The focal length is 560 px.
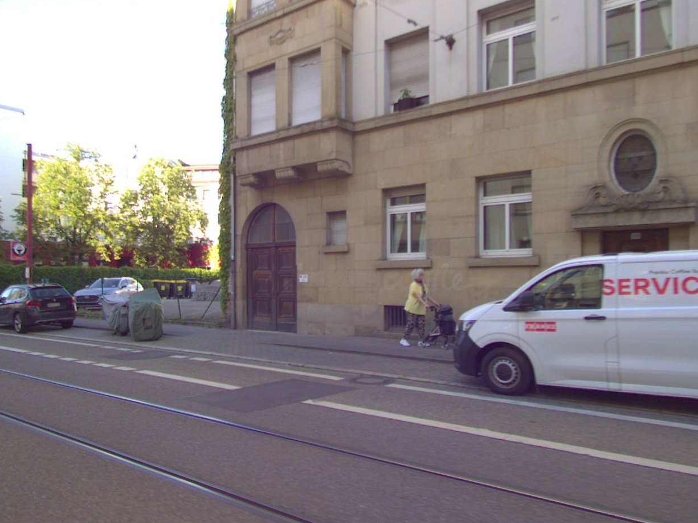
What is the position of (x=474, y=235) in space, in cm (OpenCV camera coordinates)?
(270, -54, 1271)

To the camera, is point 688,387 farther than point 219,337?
No

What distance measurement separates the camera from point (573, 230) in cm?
1162

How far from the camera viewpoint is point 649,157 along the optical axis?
11.3 metres

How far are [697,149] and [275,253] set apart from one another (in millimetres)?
10144

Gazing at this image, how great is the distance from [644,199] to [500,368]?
462 cm

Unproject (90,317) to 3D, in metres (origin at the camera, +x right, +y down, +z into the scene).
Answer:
(-10.44, 2.17, 21.64)

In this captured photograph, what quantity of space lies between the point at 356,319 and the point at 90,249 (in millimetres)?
48133

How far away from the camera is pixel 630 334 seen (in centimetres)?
733

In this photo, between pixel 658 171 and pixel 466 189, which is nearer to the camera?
pixel 658 171

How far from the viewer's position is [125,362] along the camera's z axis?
11.0m

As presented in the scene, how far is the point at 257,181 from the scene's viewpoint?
1583 centimetres

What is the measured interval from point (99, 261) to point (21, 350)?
46702 millimetres

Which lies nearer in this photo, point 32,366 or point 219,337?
point 32,366

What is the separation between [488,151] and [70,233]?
43.6 metres

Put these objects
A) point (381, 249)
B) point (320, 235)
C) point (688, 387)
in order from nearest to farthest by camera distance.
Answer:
point (688, 387) < point (381, 249) < point (320, 235)

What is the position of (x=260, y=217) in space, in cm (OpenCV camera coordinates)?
(-275, -132, 1720)

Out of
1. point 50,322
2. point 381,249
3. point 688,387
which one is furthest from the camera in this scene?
point 50,322

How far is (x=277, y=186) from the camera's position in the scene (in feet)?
52.6

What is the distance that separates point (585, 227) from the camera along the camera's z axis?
11.5 metres

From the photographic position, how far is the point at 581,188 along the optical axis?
1151 centimetres

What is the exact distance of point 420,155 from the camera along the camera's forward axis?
13.5 metres

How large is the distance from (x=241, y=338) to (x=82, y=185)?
4053 centimetres
